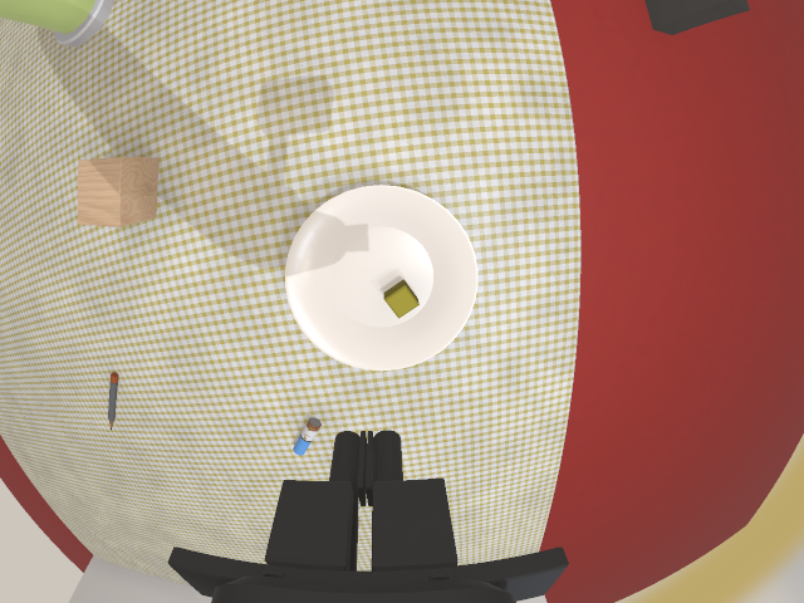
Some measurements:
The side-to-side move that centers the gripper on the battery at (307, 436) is 8.0 centimetres left.
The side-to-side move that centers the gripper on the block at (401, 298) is 1.9 centimetres right.
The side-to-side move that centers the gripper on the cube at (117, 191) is 21.1 centimetres left.
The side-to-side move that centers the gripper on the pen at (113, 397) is 34.2 centimetres left.
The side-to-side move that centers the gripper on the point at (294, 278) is 6.9 centimetres left.
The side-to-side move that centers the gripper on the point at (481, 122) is 8.8 centimetres right.
